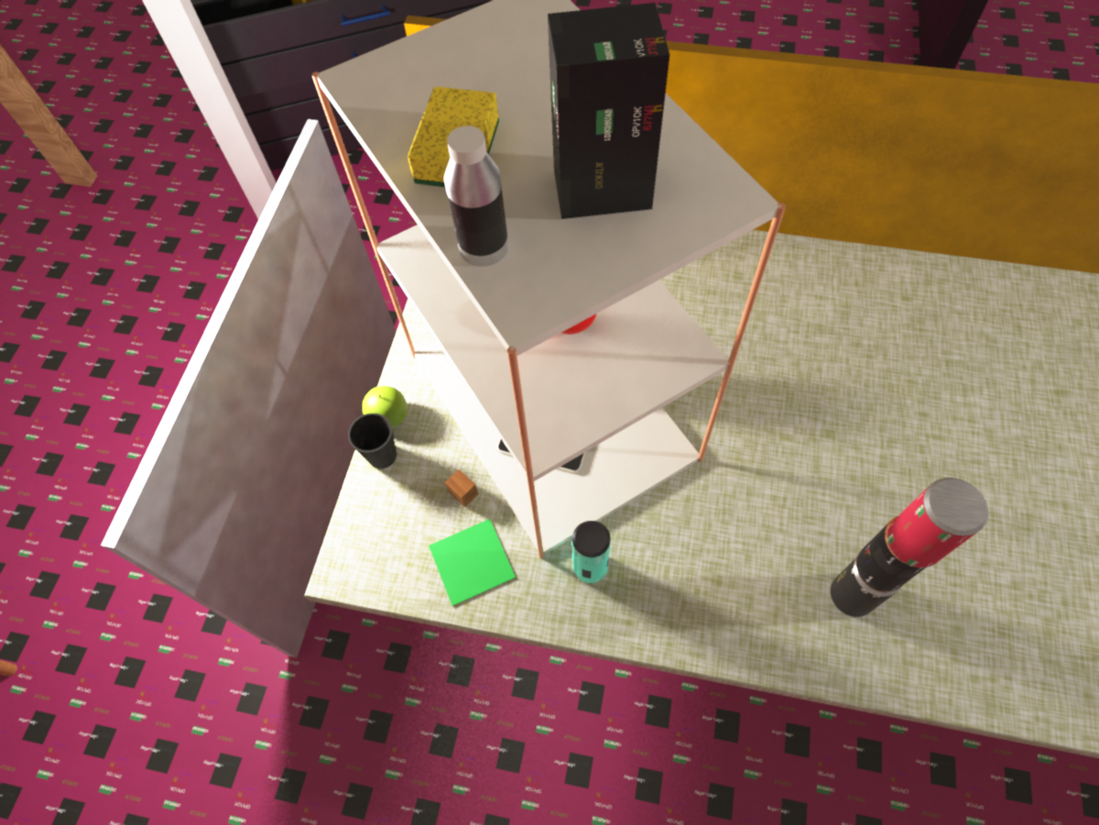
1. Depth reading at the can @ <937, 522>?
82.1 cm
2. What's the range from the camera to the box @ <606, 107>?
63.8 cm
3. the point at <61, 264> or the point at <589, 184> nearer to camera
the point at <589, 184>
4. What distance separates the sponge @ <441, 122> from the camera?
76.6 cm
